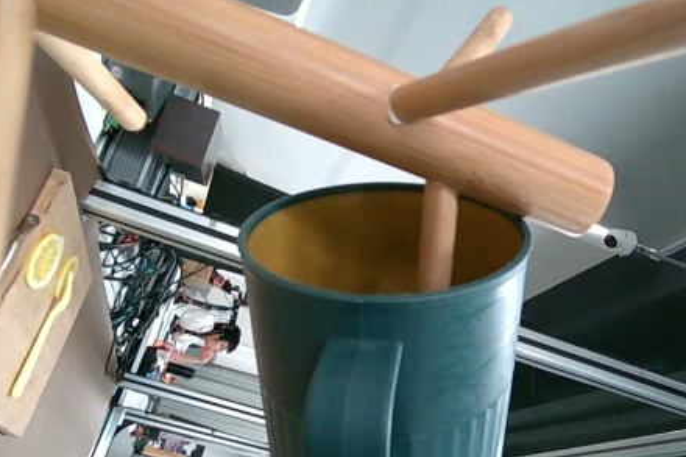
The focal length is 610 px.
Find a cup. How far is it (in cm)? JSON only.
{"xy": [420, 353], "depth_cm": 13.6}
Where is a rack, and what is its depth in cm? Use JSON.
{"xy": [281, 56], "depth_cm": 14.5}
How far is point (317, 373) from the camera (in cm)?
13.0
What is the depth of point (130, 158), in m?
0.795
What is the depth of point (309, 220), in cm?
19.1
